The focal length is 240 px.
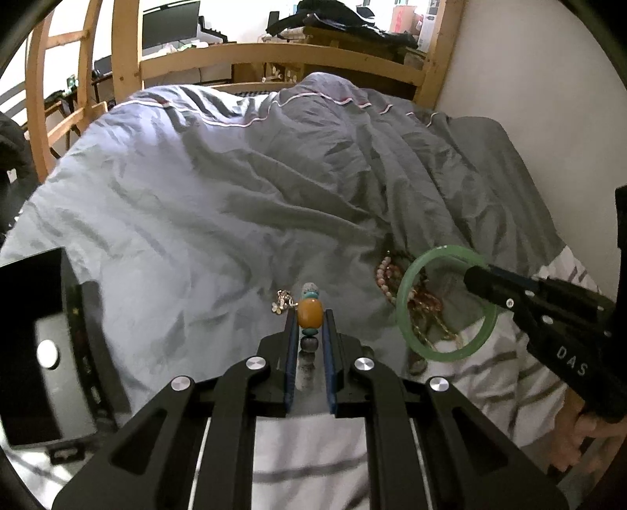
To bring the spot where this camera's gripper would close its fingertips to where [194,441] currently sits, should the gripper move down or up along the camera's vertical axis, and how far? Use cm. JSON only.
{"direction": "down", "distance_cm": 2.2}

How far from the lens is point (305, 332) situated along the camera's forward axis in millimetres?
113

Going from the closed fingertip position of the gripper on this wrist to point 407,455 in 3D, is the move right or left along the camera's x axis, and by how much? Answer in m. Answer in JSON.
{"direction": "right", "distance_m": 0.024}

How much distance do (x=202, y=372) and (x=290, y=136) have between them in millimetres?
330

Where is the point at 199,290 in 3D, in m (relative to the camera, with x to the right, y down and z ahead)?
(-0.105, 0.028, 0.209)

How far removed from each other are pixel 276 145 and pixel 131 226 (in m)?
0.233

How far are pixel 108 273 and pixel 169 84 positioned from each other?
190.6 centimetres

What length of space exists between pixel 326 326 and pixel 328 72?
89.2 centimetres

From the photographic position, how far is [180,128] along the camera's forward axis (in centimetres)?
34.8

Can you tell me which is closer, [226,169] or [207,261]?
[207,261]

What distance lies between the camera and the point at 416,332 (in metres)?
0.226

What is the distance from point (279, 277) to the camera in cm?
23.8

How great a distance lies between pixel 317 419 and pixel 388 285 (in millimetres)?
151

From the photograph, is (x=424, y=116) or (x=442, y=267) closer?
(x=442, y=267)

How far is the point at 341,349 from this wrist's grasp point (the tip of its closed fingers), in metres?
0.041

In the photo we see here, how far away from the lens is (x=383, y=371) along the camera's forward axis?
75mm

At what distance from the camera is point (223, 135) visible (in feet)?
1.233

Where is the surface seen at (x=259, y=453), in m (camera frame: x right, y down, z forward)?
(-0.039, 0.144, 0.137)

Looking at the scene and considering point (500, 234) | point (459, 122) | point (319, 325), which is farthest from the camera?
point (459, 122)

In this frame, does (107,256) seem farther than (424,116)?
No

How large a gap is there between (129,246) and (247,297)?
0.148 metres

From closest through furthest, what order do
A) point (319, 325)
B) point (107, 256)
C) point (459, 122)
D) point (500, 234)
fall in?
point (319, 325)
point (107, 256)
point (500, 234)
point (459, 122)

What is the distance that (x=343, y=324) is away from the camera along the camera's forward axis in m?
0.215

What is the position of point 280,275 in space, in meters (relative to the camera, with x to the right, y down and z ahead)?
(-0.031, 0.014, 0.239)

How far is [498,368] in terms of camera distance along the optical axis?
0.166 meters

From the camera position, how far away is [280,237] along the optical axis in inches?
10.30

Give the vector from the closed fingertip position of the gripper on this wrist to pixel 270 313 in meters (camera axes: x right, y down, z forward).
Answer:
(-0.037, 0.013, 0.084)
